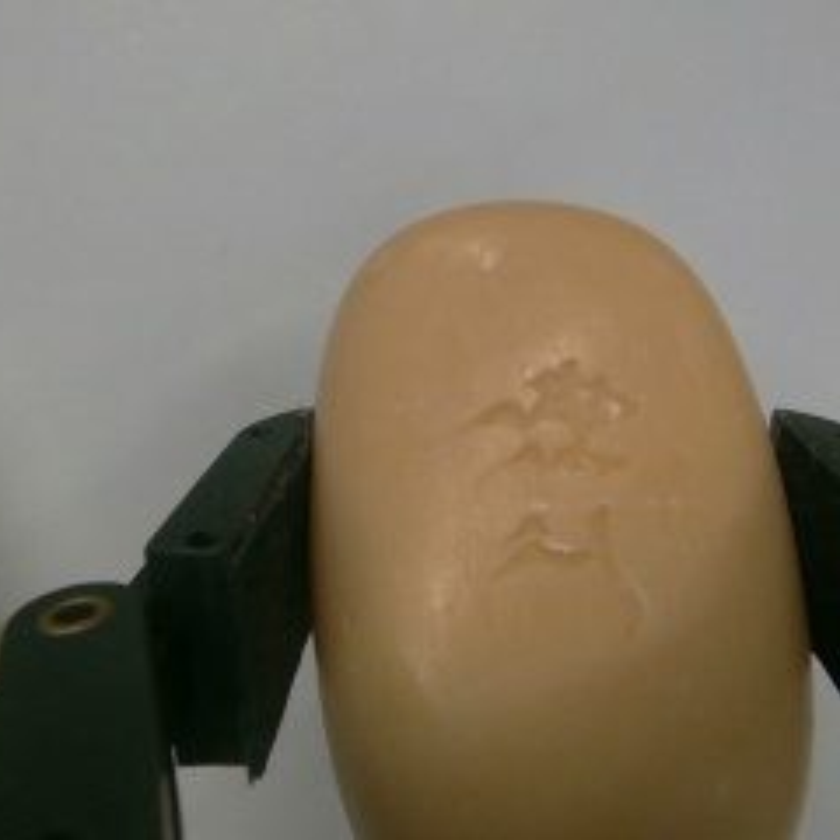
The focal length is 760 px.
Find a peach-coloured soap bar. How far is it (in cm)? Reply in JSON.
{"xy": [565, 652], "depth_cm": 7.0}
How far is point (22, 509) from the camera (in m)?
0.18
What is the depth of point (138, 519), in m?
0.18
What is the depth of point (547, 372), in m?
0.08
